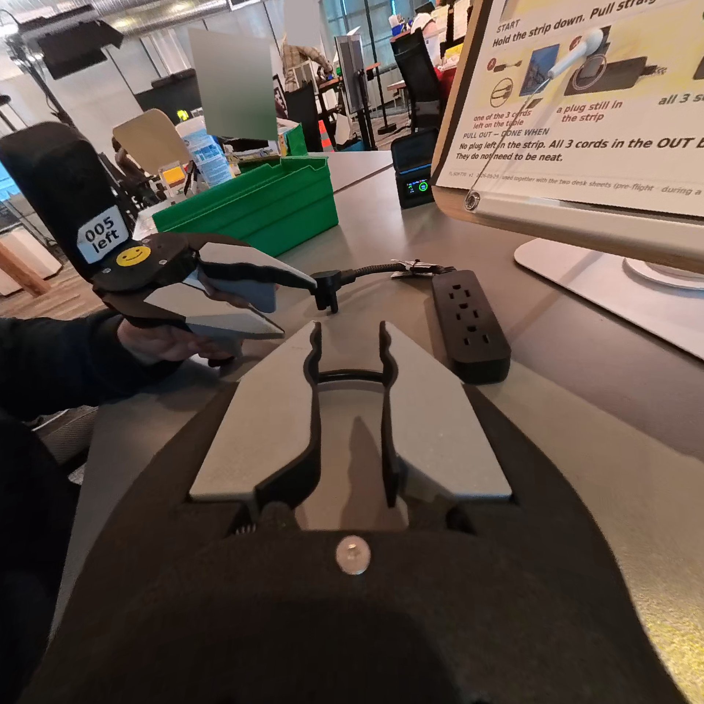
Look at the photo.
**From the camera's point of view, is the point at [455, 389] or the point at [344, 144] farther away?
(A) the point at [344, 144]
(B) the point at [455, 389]**
(A)

**Report the depth value at the point at [420, 326].
(A) 0.273 m
(B) 0.180 m**
(A)

**Can you tell me which is farther away, the point at [161, 102] or the point at [265, 465]?
(A) the point at [161, 102]
(B) the point at [265, 465]**
(A)

